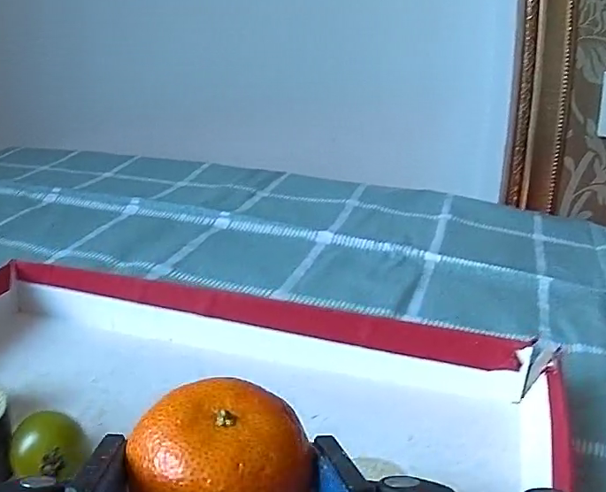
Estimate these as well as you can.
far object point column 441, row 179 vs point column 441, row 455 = point column 441, row 179
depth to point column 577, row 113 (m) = 0.818
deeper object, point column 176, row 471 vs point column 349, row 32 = point column 349, row 32
